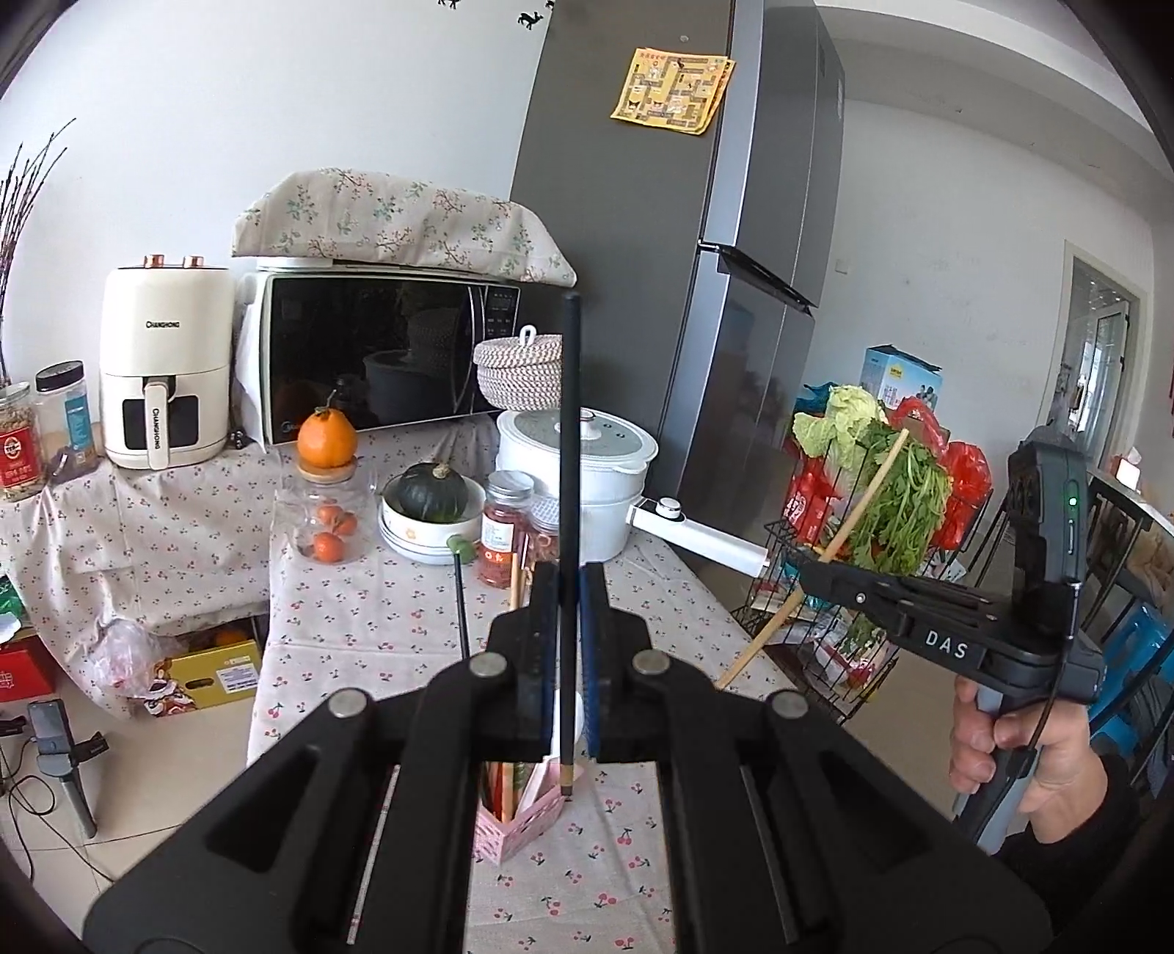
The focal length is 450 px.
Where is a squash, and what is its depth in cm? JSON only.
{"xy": [430, 492], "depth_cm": 58.0}
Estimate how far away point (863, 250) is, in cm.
223.1
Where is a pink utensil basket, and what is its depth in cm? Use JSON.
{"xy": [495, 839], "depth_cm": 21.9}
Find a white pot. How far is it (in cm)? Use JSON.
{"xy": [617, 452], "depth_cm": 61.1}
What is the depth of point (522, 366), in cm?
63.3
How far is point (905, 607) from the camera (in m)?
0.143
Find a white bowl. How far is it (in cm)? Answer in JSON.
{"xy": [409, 531], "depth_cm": 55.2}
